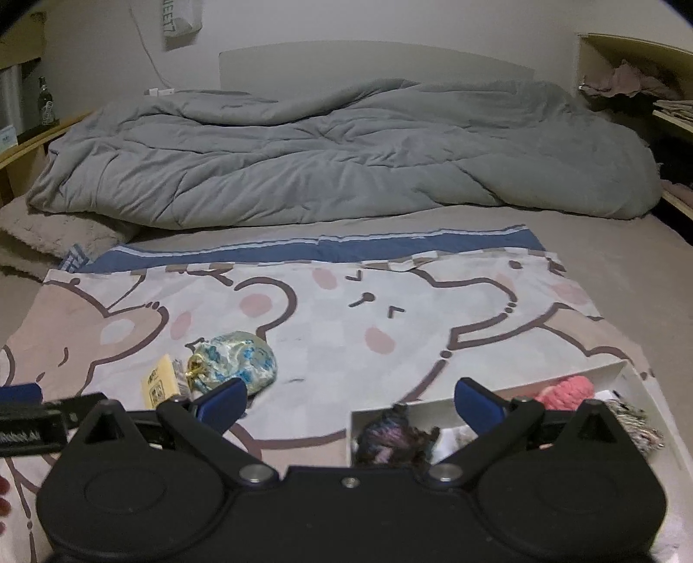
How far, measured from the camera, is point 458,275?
45.9 centimetres

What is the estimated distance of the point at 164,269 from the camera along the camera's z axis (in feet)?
1.514

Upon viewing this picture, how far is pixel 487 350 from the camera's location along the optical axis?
357mm

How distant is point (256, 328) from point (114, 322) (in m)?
0.243

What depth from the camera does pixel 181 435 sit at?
0.065 metres

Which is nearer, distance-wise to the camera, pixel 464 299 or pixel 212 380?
pixel 212 380

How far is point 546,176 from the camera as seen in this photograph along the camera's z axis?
65.2 cm

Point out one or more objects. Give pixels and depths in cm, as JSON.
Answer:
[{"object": "partly filled box", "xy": [449, 441], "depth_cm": 26.7}]

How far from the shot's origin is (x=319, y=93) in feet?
2.694

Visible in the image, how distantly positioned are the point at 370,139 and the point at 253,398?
66.3 centimetres

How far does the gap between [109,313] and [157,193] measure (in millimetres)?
285

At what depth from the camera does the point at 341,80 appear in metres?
0.919

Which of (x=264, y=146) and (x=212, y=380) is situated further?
(x=264, y=146)

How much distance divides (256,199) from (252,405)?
0.443 metres

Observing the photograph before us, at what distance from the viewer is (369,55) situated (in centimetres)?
86.9

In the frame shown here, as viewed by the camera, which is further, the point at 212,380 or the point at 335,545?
the point at 212,380

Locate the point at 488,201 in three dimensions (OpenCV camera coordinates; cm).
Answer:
(31.4, -23.1, 68.0)

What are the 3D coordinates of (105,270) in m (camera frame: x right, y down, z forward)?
(-0.457, -0.056, 0.459)
